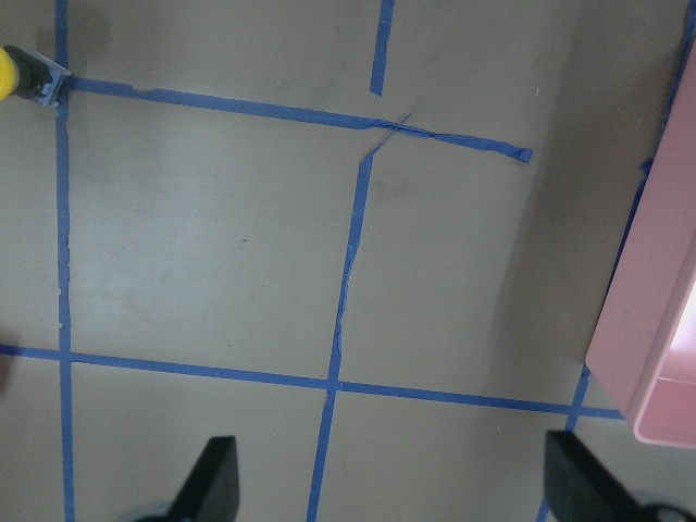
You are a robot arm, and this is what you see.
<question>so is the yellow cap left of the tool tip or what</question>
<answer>Yep.</answer>
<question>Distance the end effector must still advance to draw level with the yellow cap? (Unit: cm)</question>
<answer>17.4</answer>
